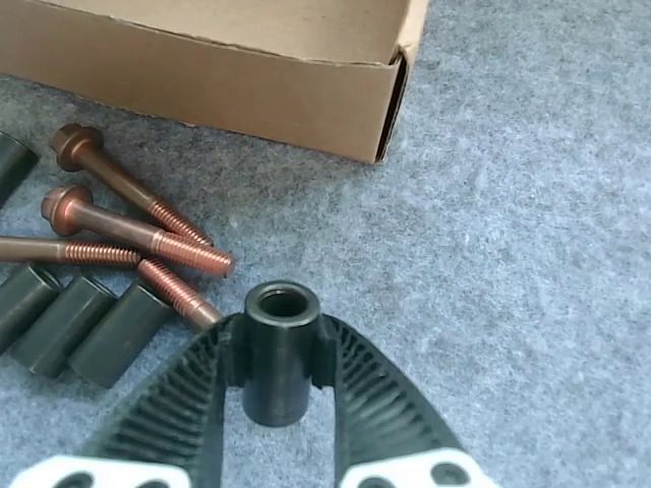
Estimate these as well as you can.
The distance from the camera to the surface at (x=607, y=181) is 0.19 m.
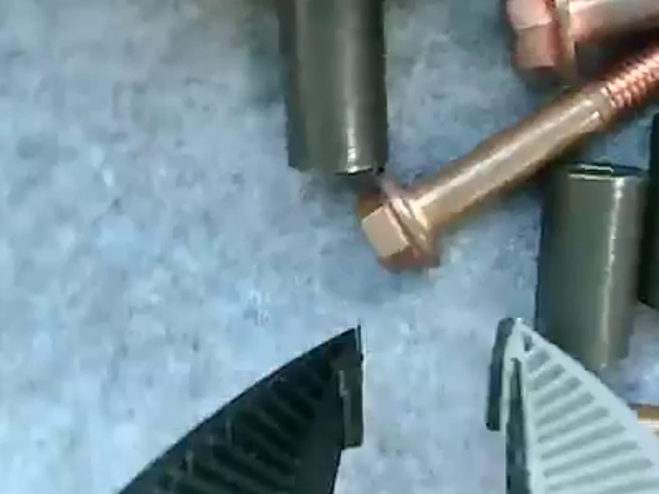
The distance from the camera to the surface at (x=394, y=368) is 0.14 m.
